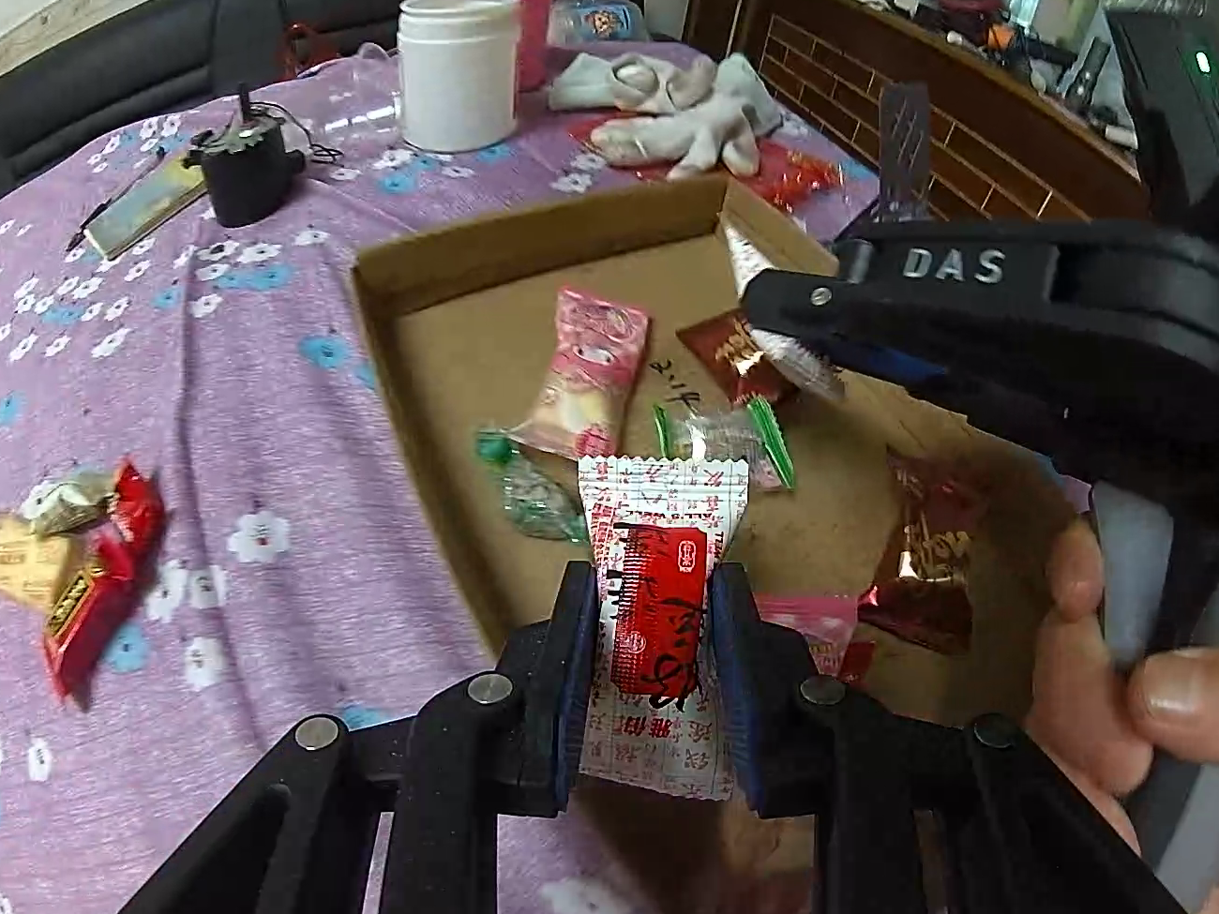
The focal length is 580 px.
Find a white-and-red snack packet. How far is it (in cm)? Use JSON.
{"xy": [659, 503], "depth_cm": 12.2}
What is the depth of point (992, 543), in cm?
21.6
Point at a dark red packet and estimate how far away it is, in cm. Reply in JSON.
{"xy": [729, 349], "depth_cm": 23.0}
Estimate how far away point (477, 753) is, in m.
0.065
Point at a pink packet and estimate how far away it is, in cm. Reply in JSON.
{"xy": [588, 371], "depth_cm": 21.3}
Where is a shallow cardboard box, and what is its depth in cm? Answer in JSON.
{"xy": [527, 221], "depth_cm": 25.1}
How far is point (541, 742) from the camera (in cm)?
7.1
